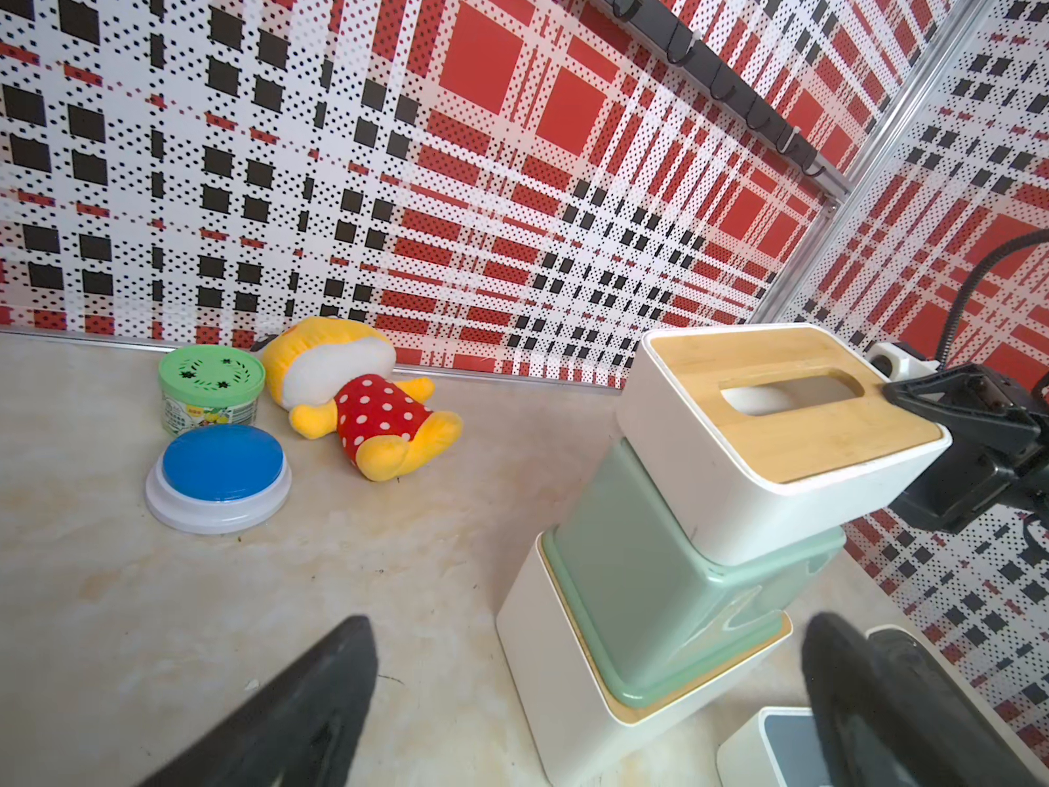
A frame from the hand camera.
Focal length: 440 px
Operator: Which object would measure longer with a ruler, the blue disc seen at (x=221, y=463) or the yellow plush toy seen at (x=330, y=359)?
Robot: yellow plush toy
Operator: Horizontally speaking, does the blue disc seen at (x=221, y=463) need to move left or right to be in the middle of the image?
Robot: right
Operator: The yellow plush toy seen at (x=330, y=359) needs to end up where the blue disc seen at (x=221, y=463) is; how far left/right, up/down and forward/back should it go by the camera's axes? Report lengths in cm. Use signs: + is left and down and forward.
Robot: 3.5, 7.9, -8.2
